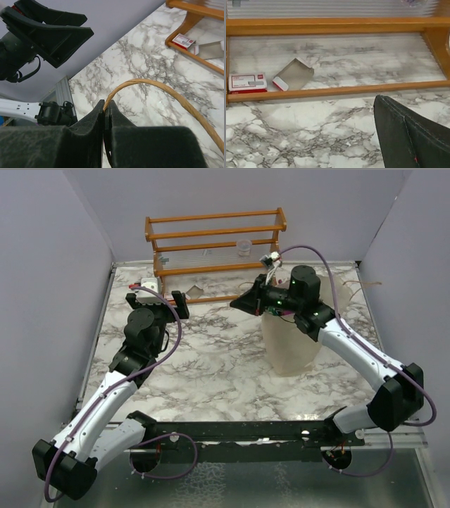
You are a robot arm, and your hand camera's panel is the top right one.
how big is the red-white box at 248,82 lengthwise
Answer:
6.7 cm
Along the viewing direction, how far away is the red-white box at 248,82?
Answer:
49.2 cm
